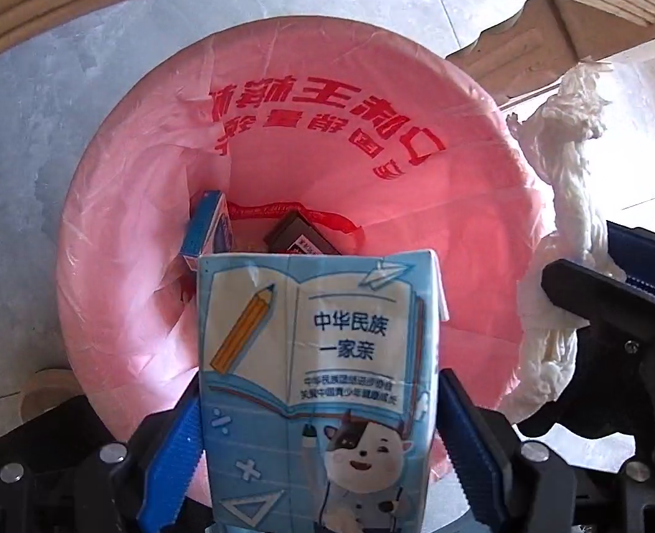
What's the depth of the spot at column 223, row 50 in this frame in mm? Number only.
148
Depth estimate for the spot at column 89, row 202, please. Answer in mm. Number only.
137
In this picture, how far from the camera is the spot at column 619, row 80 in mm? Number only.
630
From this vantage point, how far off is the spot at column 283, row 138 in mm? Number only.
275
